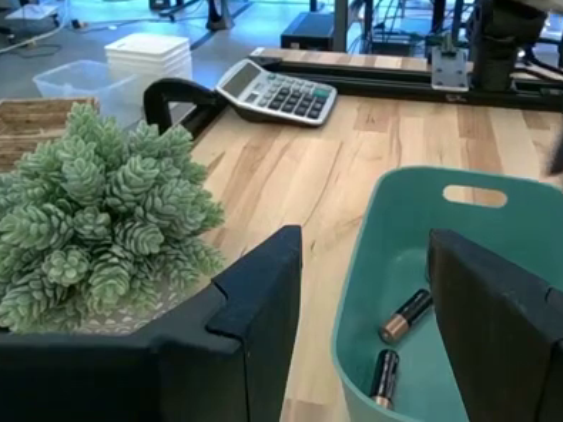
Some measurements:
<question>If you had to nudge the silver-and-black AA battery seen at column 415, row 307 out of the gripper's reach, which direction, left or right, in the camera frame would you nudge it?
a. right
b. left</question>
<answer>a. right</answer>
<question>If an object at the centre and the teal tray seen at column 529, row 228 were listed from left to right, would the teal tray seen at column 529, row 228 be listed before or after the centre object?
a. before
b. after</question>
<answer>b. after</answer>
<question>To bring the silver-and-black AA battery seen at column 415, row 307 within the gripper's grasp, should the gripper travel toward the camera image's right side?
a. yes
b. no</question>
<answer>a. yes</answer>
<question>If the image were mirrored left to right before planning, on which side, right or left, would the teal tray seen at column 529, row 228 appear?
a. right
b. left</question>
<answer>b. left</answer>
